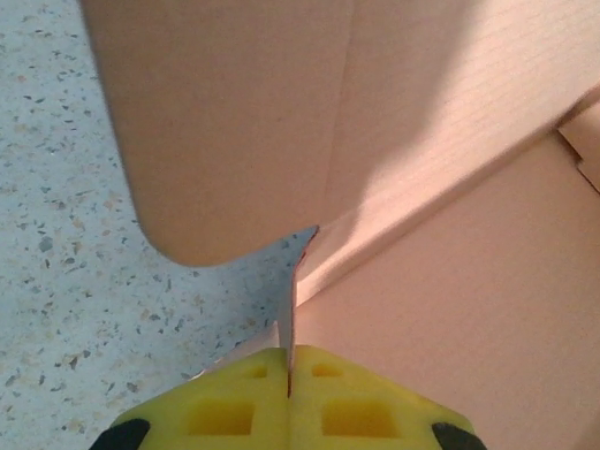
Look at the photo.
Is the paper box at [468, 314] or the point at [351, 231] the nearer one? The point at [351, 231].
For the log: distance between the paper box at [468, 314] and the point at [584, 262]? 5.5 cm.
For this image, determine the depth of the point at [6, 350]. 12.8 cm.
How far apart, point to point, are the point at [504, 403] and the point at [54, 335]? 13.7 cm.
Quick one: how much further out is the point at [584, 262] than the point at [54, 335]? 3.3 cm.
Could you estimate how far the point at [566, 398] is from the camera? 14.2 cm.
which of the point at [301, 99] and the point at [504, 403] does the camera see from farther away The point at [504, 403].
